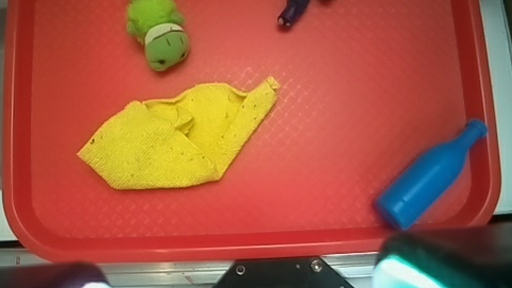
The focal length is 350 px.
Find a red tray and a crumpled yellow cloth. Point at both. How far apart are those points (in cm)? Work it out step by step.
Red tray: at (245, 220), depth ~ 30.4 cm
Crumpled yellow cloth: at (176, 139), depth ~ 29.6 cm
Offset across the image ~ 9.0 cm
Depth offset = 30.4 - 29.6 = 0.8 cm
Total distance = sqrt(offset across the image**2 + depth offset**2) = sqrt(9.0**2 + 0.8**2) = 9.0 cm
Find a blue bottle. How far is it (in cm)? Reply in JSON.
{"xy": [427, 179], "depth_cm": 28.1}
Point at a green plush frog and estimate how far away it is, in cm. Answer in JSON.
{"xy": [157, 30], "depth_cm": 28.6}
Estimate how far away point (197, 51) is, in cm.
31.5
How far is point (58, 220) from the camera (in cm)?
30.2
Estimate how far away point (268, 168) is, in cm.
30.8
